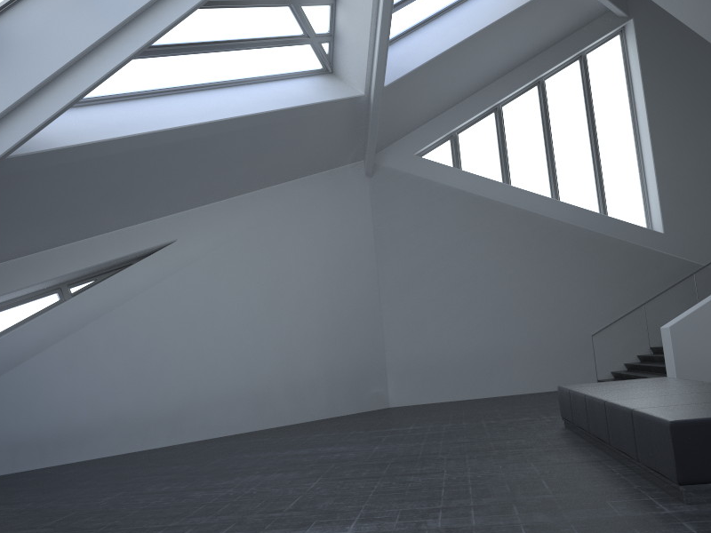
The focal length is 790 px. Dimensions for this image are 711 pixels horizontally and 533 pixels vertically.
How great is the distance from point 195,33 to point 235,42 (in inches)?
39.8

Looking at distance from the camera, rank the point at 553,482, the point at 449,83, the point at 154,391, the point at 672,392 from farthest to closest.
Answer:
the point at 449,83 > the point at 154,391 > the point at 672,392 > the point at 553,482

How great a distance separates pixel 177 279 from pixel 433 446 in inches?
246

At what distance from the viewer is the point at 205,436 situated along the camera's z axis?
1425 cm

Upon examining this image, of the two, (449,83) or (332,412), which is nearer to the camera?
(332,412)

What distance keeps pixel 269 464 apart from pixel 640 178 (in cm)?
1499

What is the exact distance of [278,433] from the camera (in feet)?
46.8

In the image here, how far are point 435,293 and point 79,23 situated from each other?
10956 millimetres

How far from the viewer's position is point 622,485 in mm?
6316

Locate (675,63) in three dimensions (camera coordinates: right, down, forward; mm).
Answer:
(8583, -5442, 21016)

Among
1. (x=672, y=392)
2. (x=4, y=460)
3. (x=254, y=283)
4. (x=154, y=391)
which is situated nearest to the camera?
(x=672, y=392)

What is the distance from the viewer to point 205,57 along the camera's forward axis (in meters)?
14.4

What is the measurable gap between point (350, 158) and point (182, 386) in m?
7.25

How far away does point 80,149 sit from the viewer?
11940 mm

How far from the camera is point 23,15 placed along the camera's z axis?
10.4m

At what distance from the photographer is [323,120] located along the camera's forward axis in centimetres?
1675

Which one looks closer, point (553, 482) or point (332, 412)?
point (553, 482)

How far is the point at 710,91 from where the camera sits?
21068 mm

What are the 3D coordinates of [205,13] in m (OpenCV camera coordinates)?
(-2.63, -4.44, 13.78)

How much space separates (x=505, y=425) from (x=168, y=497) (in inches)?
231

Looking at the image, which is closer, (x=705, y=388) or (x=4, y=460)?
(x=705, y=388)

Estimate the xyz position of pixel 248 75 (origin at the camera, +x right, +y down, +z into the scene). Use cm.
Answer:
(-214, -381, 1570)

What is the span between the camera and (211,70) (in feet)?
48.4
